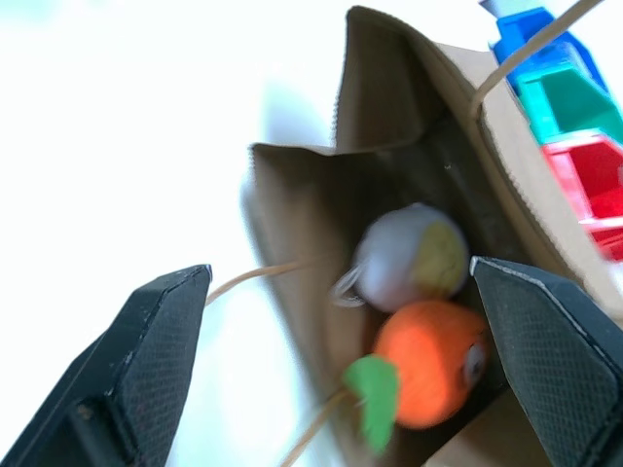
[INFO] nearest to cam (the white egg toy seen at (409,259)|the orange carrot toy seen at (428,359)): the orange carrot toy
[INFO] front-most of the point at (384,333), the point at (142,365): the point at (142,365)
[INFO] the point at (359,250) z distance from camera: 0.214m
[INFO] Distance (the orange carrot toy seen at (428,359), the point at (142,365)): 0.138m
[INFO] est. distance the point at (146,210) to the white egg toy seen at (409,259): 0.135m
